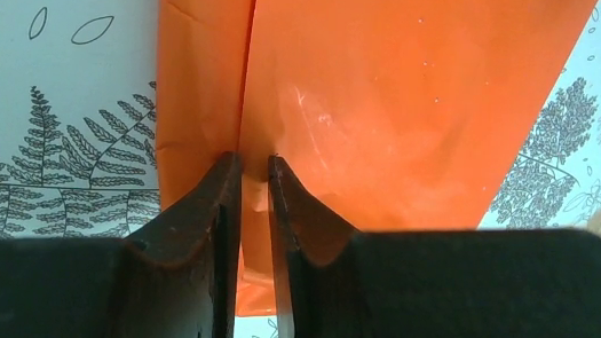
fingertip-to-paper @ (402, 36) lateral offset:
right by 55 mm
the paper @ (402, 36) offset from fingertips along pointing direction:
44 mm
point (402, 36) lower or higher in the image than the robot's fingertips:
higher
